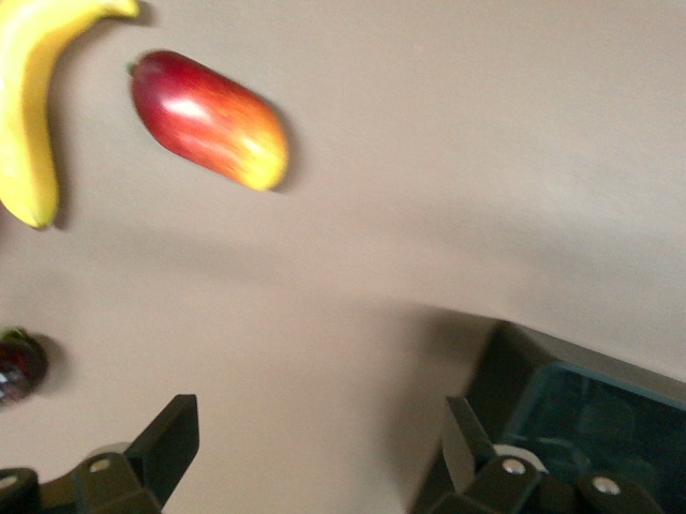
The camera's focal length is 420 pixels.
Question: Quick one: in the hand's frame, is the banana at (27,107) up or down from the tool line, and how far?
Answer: The up/down offset of the banana at (27,107) from the tool axis, in the gripper frame, is 163 millimetres up.

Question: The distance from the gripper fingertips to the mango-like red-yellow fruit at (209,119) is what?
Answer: About 207 millimetres from the mango-like red-yellow fruit at (209,119).

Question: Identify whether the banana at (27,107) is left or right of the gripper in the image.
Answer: Looks like left.

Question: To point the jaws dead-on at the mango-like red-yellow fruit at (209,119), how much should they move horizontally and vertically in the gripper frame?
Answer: In the end effector's frame, pointing the fingers straight at the mango-like red-yellow fruit at (209,119) calls for a shift of 80 millimetres left and 146 millimetres up.

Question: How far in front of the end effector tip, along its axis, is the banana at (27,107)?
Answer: It's 155 millimetres.

